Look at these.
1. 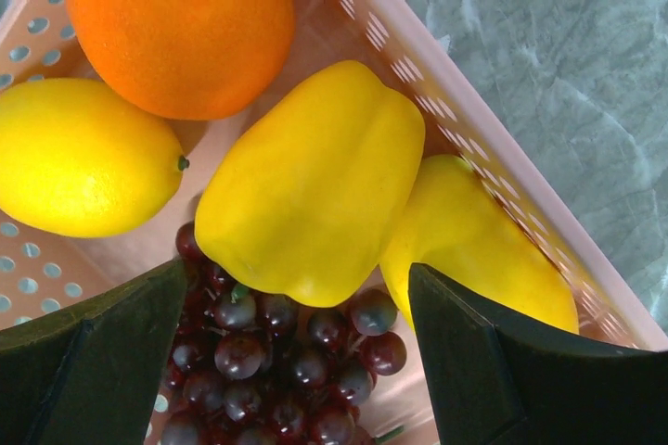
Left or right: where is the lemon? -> left
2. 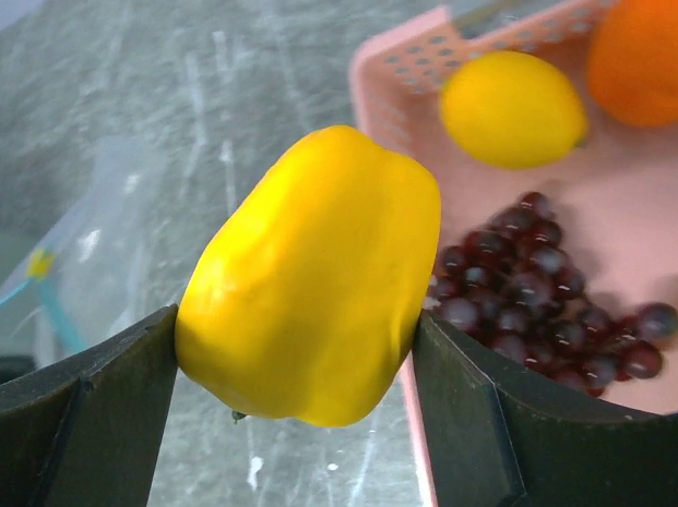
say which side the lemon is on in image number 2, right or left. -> right
